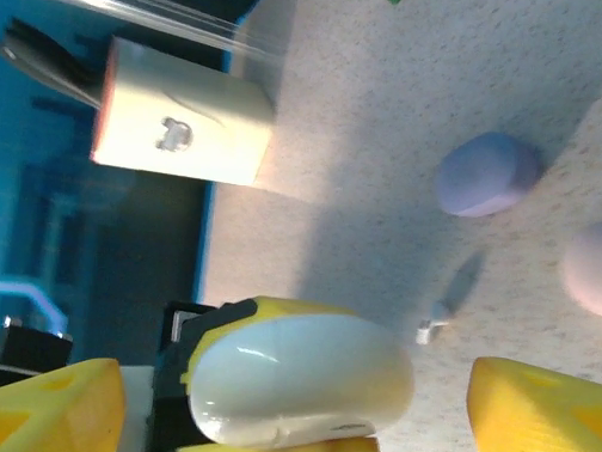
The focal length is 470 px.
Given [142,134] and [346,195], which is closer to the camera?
[346,195]

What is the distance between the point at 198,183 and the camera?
0.851 meters

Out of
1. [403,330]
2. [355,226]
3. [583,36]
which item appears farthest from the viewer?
[355,226]

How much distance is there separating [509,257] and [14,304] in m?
0.703

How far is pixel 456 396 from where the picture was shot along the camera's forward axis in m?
0.286

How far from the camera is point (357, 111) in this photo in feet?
1.399

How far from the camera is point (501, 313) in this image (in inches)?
10.49

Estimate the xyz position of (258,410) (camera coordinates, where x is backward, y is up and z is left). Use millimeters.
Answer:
(-94, -37, 9)

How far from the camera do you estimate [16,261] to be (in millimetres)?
698

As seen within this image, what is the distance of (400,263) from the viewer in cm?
34.7

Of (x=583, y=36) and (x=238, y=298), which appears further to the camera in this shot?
(x=238, y=298)

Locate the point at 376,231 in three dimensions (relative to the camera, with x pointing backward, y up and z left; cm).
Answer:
(-37.9, -0.4, -6.1)

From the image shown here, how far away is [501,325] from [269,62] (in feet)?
1.640

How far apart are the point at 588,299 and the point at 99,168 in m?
0.740

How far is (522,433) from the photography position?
7.5 centimetres

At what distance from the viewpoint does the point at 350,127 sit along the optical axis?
1.429ft

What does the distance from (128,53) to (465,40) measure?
38.8 cm

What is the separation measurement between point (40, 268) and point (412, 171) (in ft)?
2.028

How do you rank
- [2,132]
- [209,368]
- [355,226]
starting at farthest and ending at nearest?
[2,132] → [355,226] → [209,368]

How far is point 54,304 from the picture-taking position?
71.9 cm

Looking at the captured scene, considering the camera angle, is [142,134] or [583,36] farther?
[142,134]

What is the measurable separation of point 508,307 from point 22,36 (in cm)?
55.5

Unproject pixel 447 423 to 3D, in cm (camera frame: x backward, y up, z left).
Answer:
(-28.9, -12.0, -8.9)
